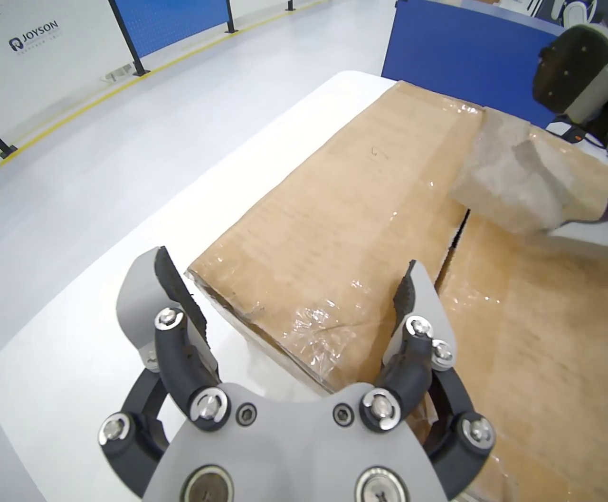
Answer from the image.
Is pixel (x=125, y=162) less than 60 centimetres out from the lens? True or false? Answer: False
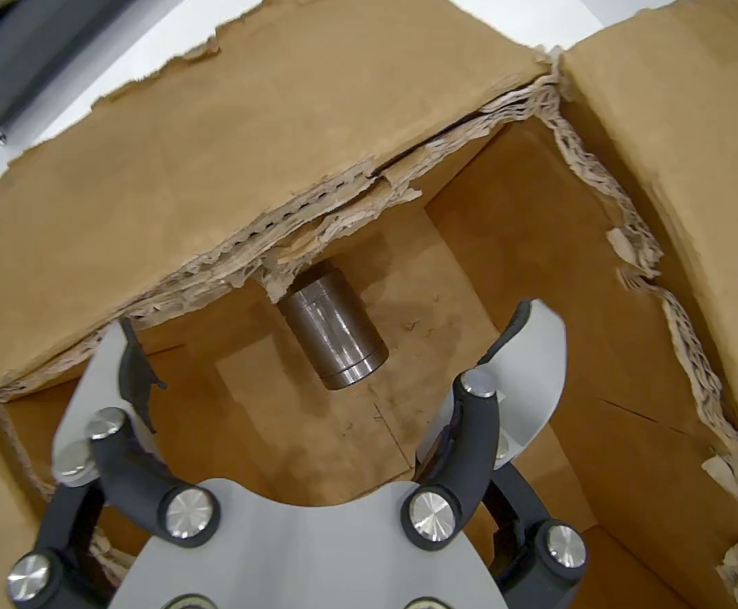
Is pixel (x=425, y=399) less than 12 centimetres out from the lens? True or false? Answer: False
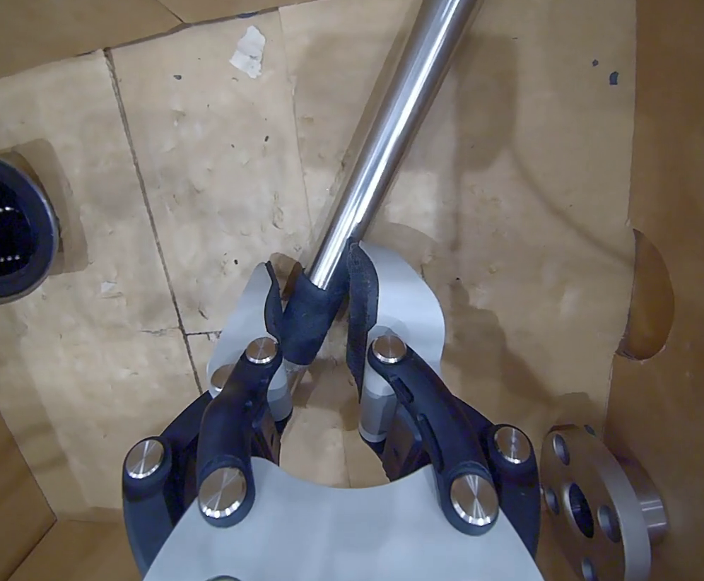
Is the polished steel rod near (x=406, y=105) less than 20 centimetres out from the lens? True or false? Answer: False
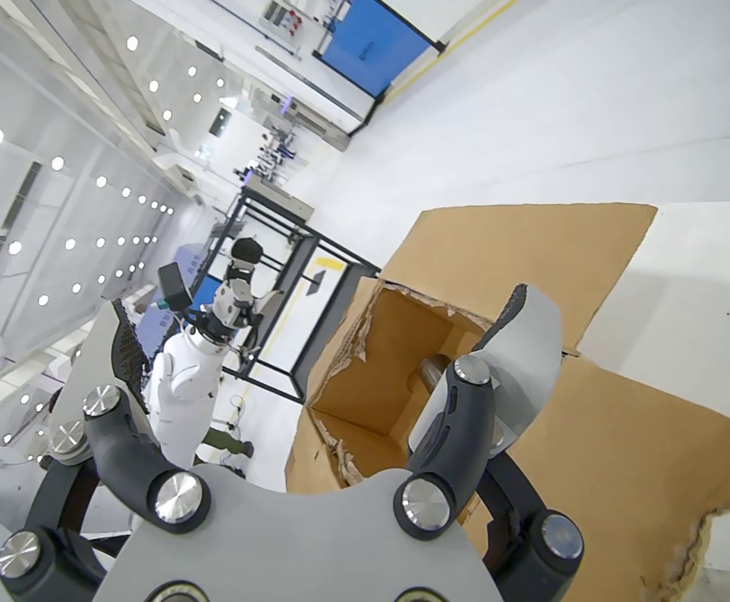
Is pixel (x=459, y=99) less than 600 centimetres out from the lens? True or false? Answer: True
